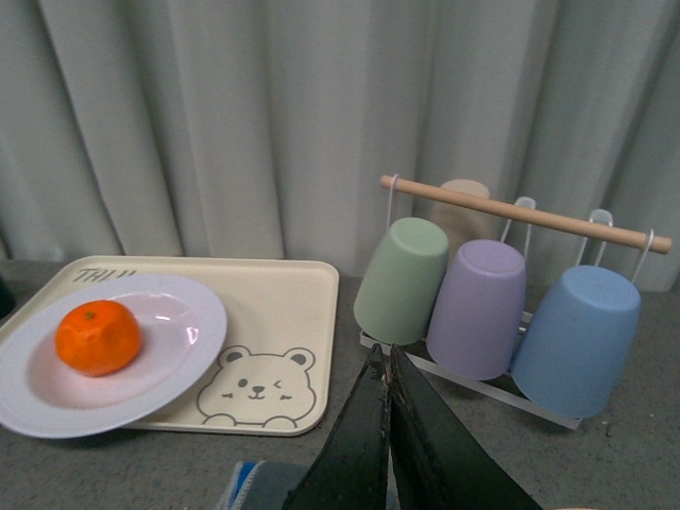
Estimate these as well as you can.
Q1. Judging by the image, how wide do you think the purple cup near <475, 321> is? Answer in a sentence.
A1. A grasp on the purple cup near <475, 321> requires a jaw opening of about 6.7 cm.

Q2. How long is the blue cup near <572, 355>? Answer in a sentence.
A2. The estimated length of the blue cup near <572, 355> is 11.8 cm.

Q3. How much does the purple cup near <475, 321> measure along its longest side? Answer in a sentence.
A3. In the real world, the longest dimension of the purple cup near <475, 321> is about 11.9 cm.

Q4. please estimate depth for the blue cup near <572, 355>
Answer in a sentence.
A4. The depth of the blue cup near <572, 355> is 30.7 cm.

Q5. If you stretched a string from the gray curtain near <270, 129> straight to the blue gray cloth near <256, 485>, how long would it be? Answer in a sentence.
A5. The distance separating the gray curtain near <270, 129> and the blue gray cloth near <256, 485> is roughly 37.0 cm.

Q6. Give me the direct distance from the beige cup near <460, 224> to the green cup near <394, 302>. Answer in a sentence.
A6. The direct distance between the beige cup near <460, 224> and the green cup near <394, 302> works out to 12.1 cm.

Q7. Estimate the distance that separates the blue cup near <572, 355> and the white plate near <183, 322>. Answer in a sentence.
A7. Between the blue cup near <572, 355> and the white plate near <183, 322>, the distance is 40.1 cm.

